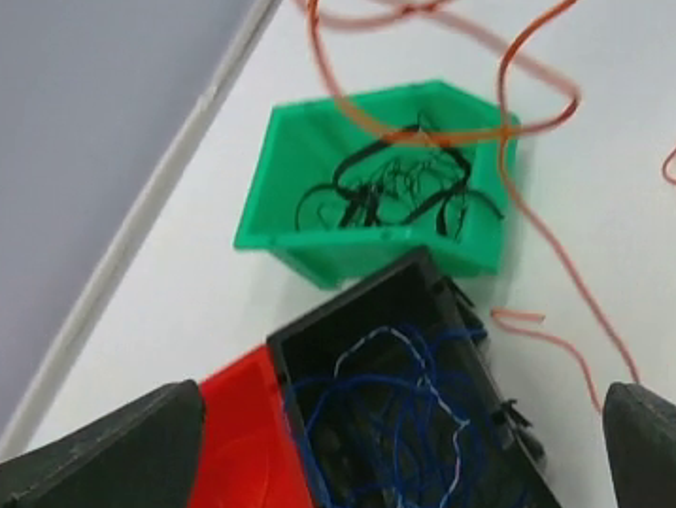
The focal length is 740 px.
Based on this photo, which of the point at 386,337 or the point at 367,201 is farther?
the point at 367,201

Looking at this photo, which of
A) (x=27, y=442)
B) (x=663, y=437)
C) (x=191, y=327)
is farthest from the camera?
(x=27, y=442)

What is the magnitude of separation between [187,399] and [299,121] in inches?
17.37

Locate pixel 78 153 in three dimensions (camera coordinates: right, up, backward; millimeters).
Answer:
(-226, 86, -691)

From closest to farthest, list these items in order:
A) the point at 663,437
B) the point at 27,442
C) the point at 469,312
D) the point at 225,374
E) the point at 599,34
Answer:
the point at 663,437, the point at 469,312, the point at 225,374, the point at 599,34, the point at 27,442

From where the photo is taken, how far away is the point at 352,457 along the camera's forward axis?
446 mm

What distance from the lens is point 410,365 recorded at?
475mm

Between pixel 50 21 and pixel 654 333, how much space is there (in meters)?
0.529

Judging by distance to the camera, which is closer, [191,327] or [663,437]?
[663,437]

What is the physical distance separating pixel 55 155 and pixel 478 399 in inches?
17.51

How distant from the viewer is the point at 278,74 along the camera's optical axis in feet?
2.347

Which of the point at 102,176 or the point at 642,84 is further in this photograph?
the point at 102,176

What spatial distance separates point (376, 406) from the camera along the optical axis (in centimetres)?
47.6

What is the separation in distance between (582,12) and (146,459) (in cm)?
53.8

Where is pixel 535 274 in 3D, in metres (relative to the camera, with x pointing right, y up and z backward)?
(0.133, -0.014, -0.486)

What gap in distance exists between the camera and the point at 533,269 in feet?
1.601

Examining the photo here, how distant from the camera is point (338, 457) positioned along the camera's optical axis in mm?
435

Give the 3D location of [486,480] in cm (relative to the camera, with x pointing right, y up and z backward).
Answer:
(8.3, -12.7, -39.9)

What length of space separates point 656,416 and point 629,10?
1.657ft

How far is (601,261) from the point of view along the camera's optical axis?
465 millimetres

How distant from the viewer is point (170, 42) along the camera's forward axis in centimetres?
73.5

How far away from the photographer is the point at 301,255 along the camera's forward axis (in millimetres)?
526

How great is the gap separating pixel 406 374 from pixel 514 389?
0.230 ft
